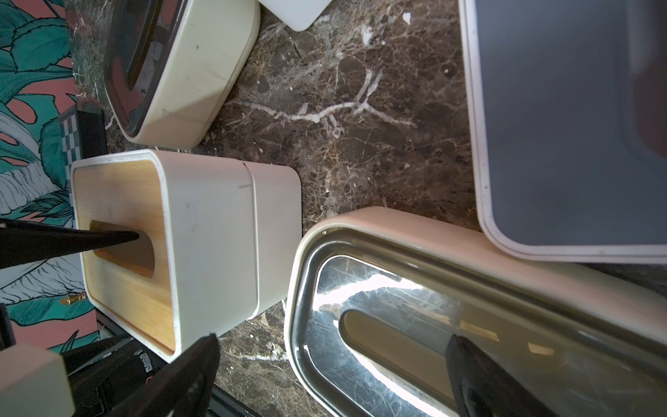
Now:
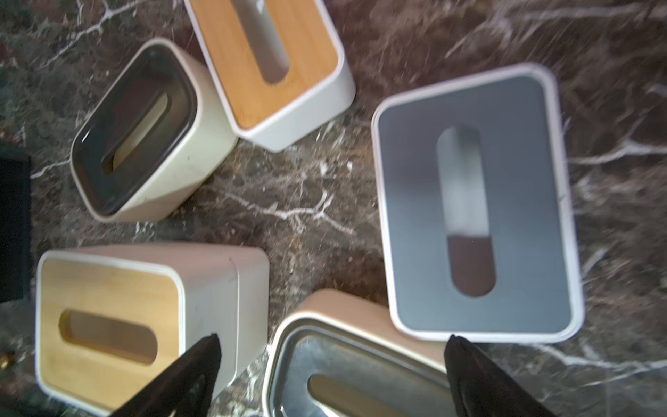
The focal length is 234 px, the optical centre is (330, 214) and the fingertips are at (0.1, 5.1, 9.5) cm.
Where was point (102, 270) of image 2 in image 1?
[106, 171]
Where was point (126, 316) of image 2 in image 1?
[128, 222]
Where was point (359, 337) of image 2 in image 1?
[419, 254]
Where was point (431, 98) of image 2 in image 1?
out of view
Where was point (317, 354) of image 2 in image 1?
[352, 280]
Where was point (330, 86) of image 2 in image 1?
out of view
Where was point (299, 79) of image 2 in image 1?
out of view
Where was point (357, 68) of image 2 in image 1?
out of view
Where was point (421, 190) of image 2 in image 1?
out of view
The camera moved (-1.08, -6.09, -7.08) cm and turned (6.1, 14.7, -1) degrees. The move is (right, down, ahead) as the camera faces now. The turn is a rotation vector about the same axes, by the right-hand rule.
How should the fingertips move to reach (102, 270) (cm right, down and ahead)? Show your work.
Same point in image 1: (106, 171)
Lens distortion: small
Without the rotation = (106, 171) rotated by (-6.1, -14.7, 1) degrees = (-43, 179)
Parallax in x = -43 − 102 = -145 px
Pixels from centre = -43 − 330 = -373 px
Depth = (focal length × move right − pixels from centre × move ahead) / parallax = (234 × (-1.08) − (-373) × (-7.08)) / (-145) = (-252.72 − 2640.84) / (-145) = -2893.56 / (-145) = 20.0 cm
Right of the camera ≈ -19.5 cm
Down from the camera ≈ 4.5 cm
Offset = (right, down, depth) − fingertips = (-19.5, 4.5, 20.0) − (0.1, 5.1, 9.5) = (-19.6, -0.6, 10.5) cm
Would the fingertips close on that exact spot? no
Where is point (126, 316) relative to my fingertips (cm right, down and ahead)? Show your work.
Same point in image 1: (128, 222)
Lens distortion: small
Without the rotation = (128, 222) rotated by (-6.1, -14.7, 1) degrees = (-14, 249)
Parallax in x = -14 − 126 = -140 px
Pixels from centre = -14 − 330 = -344 px
Depth = (focal length × move right − pixels from centre × move ahead) / parallax = (234 × (-1.08) − (-344) × (-7.08)) / (-140) = (-252.72 − 2435.52) / (-140) = -2688.24 / (-140) = 19.2 cm
Right of the camera ≈ -16.8 cm
Down from the camera ≈ 7.8 cm
Offset = (right, down, depth) − fingertips = (-16.8, 7.8, 19.2) − (0.1, 5.1, 9.5) = (-16.9, 2.7, 9.7) cm
Would the fingertips close on that exact spot? no
